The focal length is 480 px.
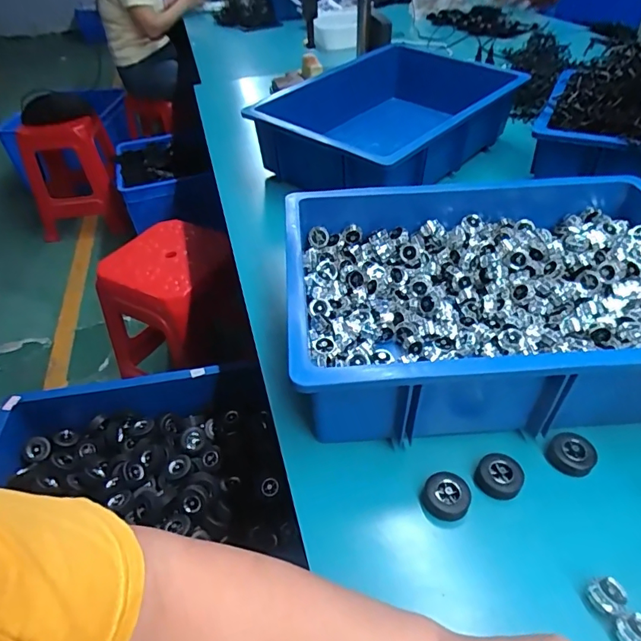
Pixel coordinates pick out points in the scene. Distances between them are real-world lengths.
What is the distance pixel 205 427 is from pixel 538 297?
1.638 ft

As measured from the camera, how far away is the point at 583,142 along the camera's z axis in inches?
29.64

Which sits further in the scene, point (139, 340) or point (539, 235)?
point (139, 340)

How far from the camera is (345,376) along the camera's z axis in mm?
367

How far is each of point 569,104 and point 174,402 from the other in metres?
0.82

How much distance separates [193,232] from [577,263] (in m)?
1.04

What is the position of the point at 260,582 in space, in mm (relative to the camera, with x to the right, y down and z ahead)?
(-38, 167, 304)

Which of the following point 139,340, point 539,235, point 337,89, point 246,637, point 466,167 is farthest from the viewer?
point 139,340

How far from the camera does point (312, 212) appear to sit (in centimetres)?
61.8

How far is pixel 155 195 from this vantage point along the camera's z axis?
84.80 inches

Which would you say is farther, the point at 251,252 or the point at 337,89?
the point at 337,89

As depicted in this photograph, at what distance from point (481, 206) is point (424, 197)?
84 millimetres

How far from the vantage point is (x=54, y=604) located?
9.29 inches

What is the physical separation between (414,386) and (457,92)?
3.690 feet

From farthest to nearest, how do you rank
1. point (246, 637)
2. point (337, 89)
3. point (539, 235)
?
point (337, 89)
point (539, 235)
point (246, 637)

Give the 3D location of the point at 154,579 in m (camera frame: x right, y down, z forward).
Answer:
(-0.101, 0.158, 0.290)

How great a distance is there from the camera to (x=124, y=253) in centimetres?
131.3

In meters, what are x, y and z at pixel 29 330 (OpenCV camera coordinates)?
(-1.485, 0.053, 2.430)

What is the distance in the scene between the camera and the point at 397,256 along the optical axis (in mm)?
617

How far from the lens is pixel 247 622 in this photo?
283 mm

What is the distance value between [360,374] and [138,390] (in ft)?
1.61

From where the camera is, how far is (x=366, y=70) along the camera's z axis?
1114 mm

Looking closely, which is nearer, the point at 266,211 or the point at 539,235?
the point at 539,235
